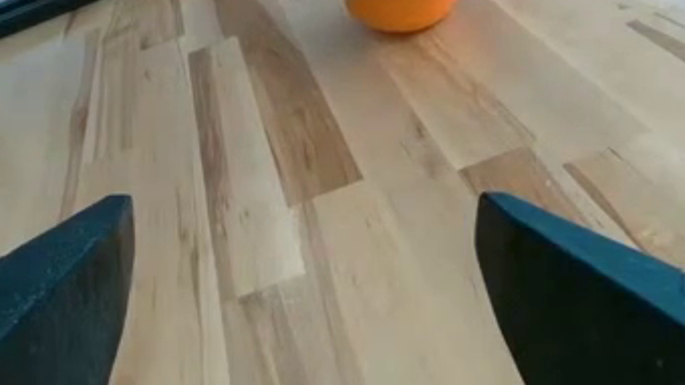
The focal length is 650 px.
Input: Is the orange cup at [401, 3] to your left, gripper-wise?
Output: No.
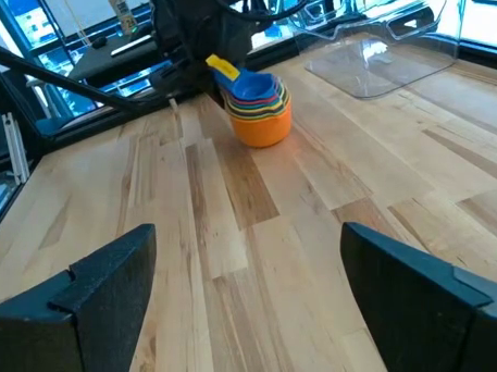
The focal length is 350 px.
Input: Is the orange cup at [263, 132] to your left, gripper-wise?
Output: No.
